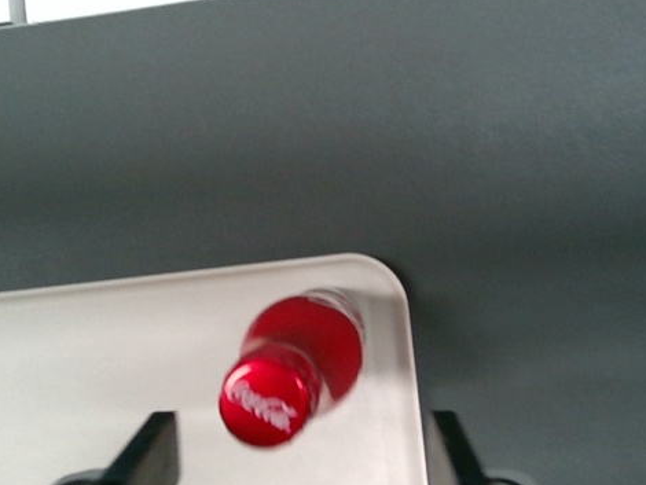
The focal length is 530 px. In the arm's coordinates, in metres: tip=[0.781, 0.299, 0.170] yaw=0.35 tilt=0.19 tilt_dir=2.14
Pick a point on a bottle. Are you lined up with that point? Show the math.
Bottle: at (283, 378)
Spot straight below the gripper: (302, 417)
Error right in the picture ≈ -0.006 m
Error up in the picture ≈ 0.012 m
Picture right, in the arm's axes = (cos(yaw), sin(yaw)) = (cos(0.35), sin(0.35)) = (0.939, 0.343)
Picture up, in the arm's axes = (-sin(yaw), cos(yaw)) = (-0.343, 0.939)
Move = error right × picture right + error up × picture up = -0.006 × (0.939, 0.343) + 0.012 × (-0.343, 0.939) = (-0.010, 0.009) m
New position = tip + move = (0.781, 0.299) + (-0.010, 0.009) = (0.771, 0.308) m
Distance to move = √((-0.010)² + 0.009²) = 0.013 m
Lined up (within 0.02 m)? 0.013 < 0.02, so yes
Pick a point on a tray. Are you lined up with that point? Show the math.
Tray: at (48, 357)
Spot straight below the gripper: (302, 417)
Error right in the picture ≈ -0.177 m
Error up in the picture ≈ -0.004 m
Picture right, in the arm's axes = (cos(yaw), sin(yaw)) = (cos(0.35), sin(0.35)) = (0.939, 0.343)
Picture up, in the arm's axes = (-sin(yaw), cos(yaw)) = (-0.343, 0.939)
Move = error right × picture right + error up × picture up = -0.177 × (0.939, 0.343) + (-0.004) × (-0.343, 0.939) = (-0.165, -0.064) m
New position = tip + move = (0.781, 0.299) + (-0.165, -0.064) = (0.616, 0.235) m
Distance to move = √((-0.165)² + (-0.064)²) = 0.177 m
Lined up (within 0.02 m)? 0.177 ≥ 0.02, so no
